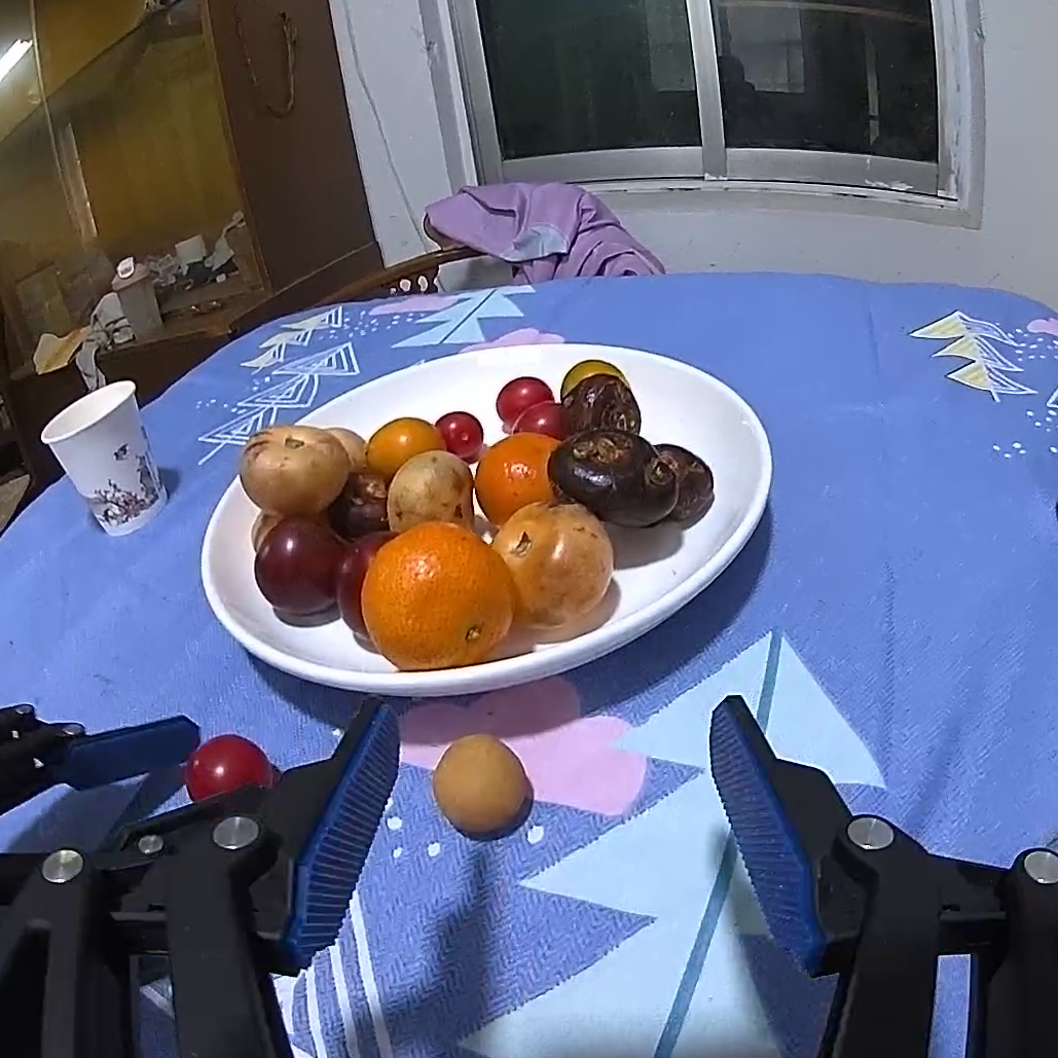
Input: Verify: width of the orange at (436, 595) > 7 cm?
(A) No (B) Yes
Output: (A)
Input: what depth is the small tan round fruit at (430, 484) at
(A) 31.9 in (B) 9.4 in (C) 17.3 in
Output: (B)
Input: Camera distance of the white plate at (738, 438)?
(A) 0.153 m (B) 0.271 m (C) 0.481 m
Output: (B)
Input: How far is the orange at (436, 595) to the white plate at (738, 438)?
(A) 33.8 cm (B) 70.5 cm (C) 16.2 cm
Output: (C)
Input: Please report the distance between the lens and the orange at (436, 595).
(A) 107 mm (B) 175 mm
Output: (B)
